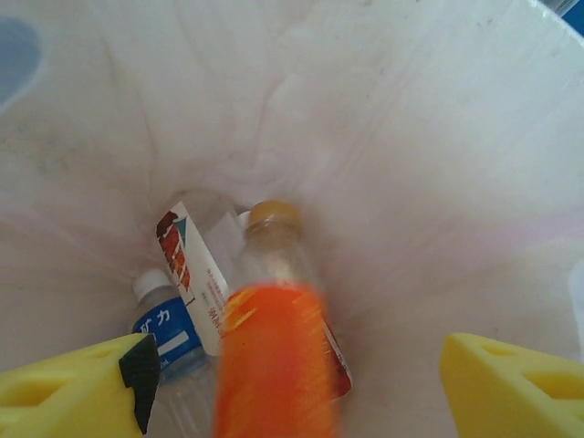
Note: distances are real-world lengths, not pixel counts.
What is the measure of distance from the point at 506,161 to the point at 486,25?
6.4 cm

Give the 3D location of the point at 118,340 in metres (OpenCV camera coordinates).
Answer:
(-0.043, 0.030, 0.087)

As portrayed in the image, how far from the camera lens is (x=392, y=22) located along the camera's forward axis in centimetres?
15.5

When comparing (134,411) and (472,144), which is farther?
(472,144)

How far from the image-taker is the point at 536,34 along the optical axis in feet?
0.462

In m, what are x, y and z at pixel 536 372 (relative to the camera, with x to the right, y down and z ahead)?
(0.048, 0.030, 0.069)

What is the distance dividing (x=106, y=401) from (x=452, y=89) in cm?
18.0

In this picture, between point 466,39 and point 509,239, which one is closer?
point 466,39

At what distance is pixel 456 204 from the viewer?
0.641ft

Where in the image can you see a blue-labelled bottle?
[164, 328]

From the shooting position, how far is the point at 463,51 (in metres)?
0.158

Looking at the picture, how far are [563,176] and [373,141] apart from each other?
0.090m

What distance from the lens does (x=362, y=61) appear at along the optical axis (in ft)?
0.560

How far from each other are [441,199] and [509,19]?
0.293 ft

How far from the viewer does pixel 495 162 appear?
0.582 feet

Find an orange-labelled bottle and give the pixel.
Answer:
(275, 355)

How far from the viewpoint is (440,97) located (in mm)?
174

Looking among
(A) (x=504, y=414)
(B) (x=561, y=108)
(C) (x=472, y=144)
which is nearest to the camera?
(A) (x=504, y=414)

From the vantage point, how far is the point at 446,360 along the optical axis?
0.298 feet
